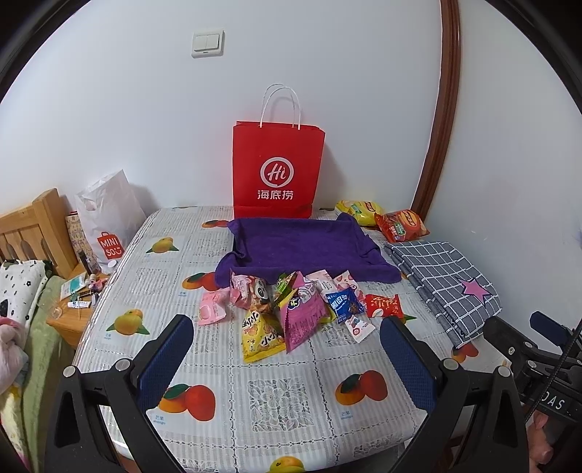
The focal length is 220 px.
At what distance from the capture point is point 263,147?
0.496m

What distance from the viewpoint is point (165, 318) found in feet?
1.089

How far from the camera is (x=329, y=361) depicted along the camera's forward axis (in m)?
0.302

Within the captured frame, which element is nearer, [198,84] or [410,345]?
[410,345]

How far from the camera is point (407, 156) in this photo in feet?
2.226

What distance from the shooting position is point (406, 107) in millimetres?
559

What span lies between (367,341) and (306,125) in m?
0.585

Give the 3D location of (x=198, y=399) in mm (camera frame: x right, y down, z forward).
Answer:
(-117, 194, 232)

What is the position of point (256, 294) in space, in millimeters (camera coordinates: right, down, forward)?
(-49, 68, 356)

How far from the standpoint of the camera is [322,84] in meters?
0.505

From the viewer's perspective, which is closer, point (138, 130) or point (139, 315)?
point (139, 315)

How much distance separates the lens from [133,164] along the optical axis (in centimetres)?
55.3

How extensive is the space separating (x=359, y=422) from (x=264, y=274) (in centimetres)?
30.0

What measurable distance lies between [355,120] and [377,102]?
0.348 ft

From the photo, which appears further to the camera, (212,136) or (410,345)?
(212,136)

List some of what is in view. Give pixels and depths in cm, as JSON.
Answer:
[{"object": "white bag", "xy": [110, 246], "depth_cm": 54.2}, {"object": "red paper bag", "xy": [278, 171], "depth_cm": 54.3}]

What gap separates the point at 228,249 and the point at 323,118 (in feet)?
1.536

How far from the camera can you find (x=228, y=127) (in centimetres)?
55.3
